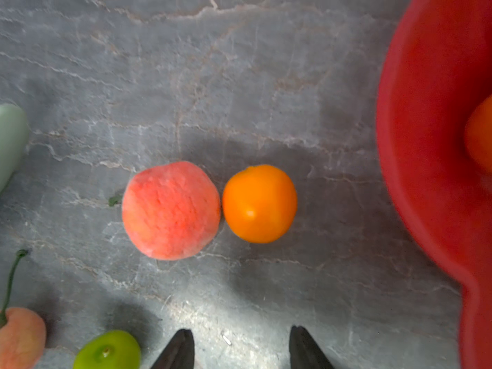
Question: In the camera image, which one lacks the other on its left side: the orange ball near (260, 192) or the peach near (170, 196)?
Answer: the peach

Question: To push the peach off the farther of the photo's left and right edges, which side of it do I poke, left or right?
Answer: left

